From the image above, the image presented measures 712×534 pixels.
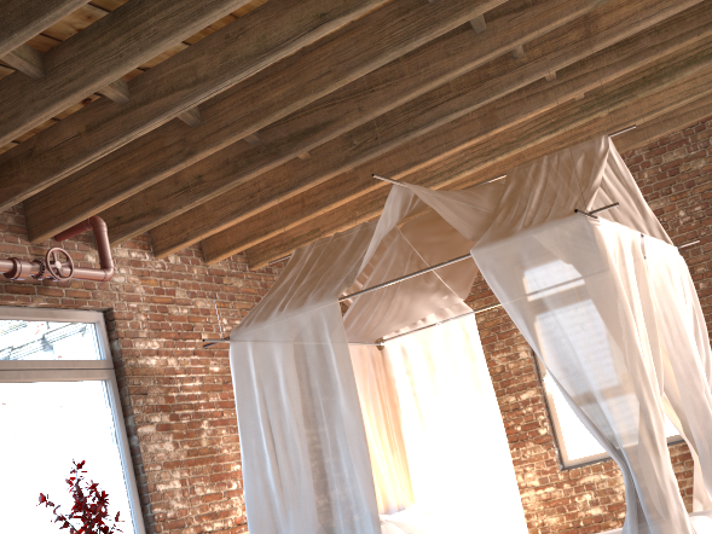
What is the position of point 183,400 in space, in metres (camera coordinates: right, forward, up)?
(-1.22, 7.65, -0.96)

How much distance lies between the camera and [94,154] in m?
5.86

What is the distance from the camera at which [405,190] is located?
5.95 m

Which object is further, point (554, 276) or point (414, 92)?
point (414, 92)

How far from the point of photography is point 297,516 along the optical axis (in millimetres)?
5707

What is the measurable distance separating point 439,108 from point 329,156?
33.4 inches

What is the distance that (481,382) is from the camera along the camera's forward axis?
7.25 meters

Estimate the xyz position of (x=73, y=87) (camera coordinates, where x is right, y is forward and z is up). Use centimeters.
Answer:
(-133, 515, 84)

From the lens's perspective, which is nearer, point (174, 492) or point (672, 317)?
point (672, 317)

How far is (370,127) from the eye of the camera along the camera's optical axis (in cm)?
705

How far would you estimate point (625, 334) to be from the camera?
4.99 m

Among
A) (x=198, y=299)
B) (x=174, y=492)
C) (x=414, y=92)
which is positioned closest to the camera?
(x=414, y=92)

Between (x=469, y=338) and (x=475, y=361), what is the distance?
165 mm

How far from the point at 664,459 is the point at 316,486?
1.86 meters

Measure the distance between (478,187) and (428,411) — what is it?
6.49 feet

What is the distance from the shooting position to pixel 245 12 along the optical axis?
5395 millimetres

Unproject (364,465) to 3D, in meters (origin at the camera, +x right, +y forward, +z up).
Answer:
(0.05, 5.53, -1.04)

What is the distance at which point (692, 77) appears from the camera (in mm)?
7754

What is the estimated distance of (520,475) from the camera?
885cm

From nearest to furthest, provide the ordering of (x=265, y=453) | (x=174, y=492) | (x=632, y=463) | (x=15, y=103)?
1. (x=632, y=463)
2. (x=15, y=103)
3. (x=265, y=453)
4. (x=174, y=492)

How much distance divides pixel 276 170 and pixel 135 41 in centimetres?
250

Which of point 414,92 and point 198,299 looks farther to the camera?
point 198,299

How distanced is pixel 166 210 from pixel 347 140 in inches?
50.2
